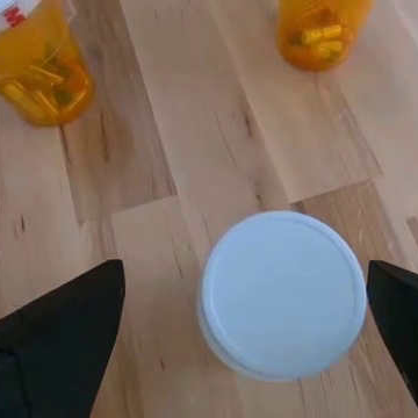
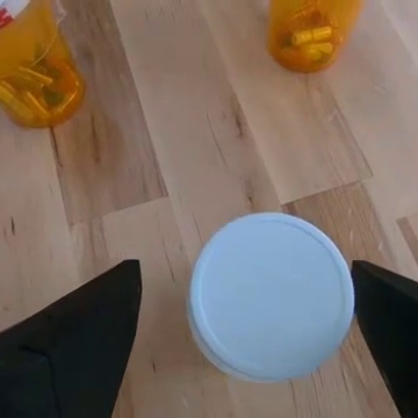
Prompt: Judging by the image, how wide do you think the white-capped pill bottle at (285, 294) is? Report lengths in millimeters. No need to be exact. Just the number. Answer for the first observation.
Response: 35

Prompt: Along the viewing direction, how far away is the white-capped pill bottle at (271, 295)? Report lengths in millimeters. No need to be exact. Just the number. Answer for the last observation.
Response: 79

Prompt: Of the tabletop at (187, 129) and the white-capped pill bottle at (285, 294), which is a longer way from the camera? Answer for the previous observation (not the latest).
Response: tabletop

